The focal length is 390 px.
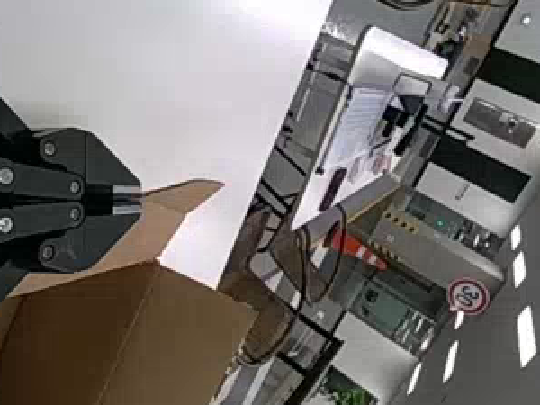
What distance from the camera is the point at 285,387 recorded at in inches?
244.90

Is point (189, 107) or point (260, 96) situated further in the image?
point (260, 96)

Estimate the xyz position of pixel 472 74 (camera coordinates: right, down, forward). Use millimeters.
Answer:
(4968, -3144, 9160)

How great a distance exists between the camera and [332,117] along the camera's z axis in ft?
3.25

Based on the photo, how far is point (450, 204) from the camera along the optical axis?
33.060ft

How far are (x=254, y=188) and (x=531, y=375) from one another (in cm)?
481.5

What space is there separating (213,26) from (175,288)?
0.22 m

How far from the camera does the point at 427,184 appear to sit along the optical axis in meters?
10.34

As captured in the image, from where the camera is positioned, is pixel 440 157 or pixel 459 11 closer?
pixel 459 11

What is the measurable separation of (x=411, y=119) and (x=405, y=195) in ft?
31.59

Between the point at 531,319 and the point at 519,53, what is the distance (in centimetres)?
673.2

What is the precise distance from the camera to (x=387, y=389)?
9.87 meters

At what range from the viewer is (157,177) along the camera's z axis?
0.38m

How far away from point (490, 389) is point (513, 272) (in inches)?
113.55

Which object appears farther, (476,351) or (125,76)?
(476,351)

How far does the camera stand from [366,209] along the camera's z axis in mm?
6743

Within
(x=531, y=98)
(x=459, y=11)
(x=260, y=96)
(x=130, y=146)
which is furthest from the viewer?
(x=531, y=98)

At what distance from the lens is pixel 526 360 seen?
429.4cm

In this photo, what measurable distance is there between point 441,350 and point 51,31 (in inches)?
400.98

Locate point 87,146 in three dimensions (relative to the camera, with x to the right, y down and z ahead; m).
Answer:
(-0.073, -0.022, 0.160)

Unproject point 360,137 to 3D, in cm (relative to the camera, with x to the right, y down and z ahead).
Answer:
(29.0, -20.6, 121.9)

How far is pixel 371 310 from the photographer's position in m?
10.99

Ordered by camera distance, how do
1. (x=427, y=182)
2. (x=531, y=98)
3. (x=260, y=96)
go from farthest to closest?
1. (x=427, y=182)
2. (x=531, y=98)
3. (x=260, y=96)
